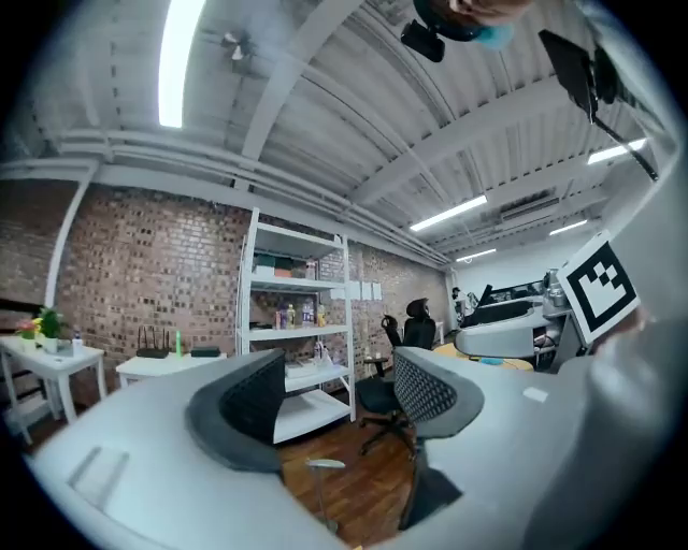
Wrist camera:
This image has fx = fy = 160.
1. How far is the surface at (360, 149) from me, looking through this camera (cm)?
166.6 centimeters.
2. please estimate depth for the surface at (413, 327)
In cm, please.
136.3 centimeters.
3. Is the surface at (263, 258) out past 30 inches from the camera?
Yep.
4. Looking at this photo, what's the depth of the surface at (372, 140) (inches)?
61.3 inches.
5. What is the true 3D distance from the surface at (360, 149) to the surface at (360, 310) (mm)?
2267 millimeters.
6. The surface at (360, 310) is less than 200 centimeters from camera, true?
Nope.
